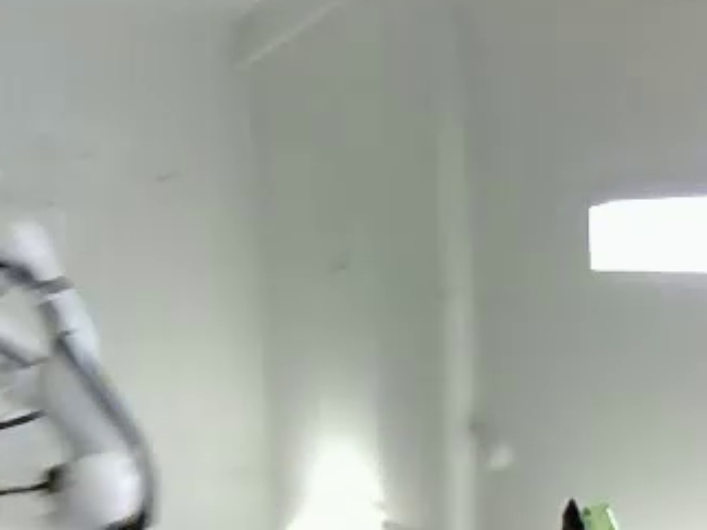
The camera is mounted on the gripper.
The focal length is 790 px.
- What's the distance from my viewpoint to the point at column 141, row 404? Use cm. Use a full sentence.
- In camera coordinates, the point at column 141, row 404 has a depth of 338 cm.
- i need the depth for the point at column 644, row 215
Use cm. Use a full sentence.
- From the lens, the point at column 644, row 215 is about 180 cm away.
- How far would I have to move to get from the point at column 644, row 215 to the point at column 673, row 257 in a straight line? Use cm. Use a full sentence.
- The straight-line distance between the point at column 644, row 215 and the point at column 673, row 257 is 13 cm.
